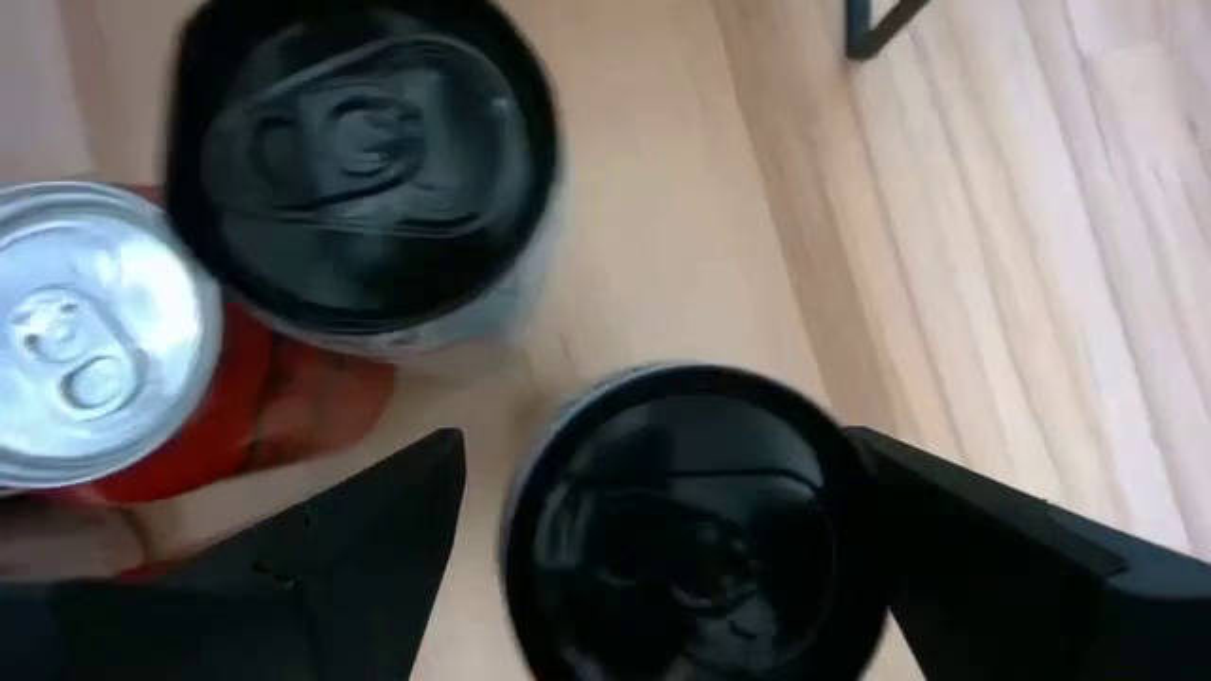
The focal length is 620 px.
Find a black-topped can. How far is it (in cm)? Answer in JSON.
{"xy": [360, 188], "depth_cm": 8.2}
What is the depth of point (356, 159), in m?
0.082
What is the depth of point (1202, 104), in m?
0.284
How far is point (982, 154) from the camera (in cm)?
26.8
